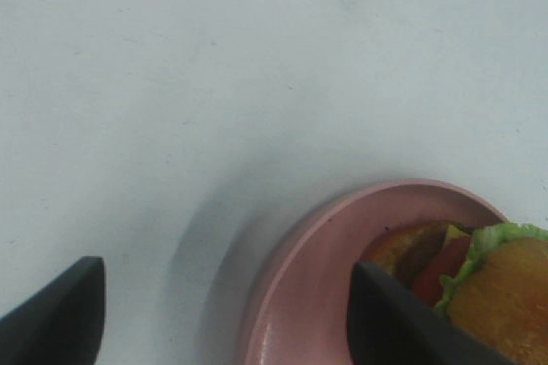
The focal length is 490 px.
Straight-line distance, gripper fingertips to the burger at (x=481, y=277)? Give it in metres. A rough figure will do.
approx. 0.14 m

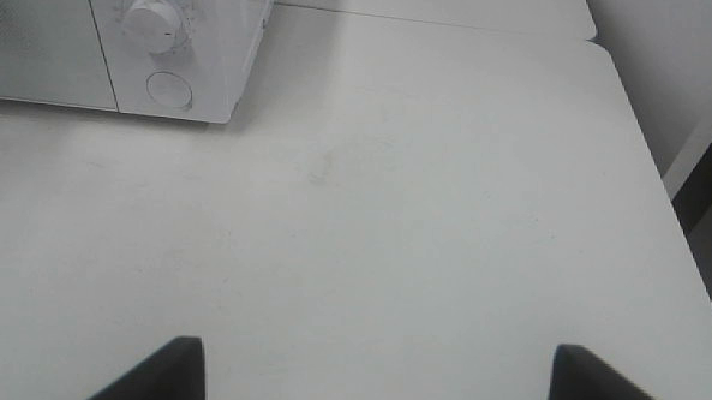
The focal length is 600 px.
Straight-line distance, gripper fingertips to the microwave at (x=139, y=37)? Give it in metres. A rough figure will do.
approx. 0.40 m

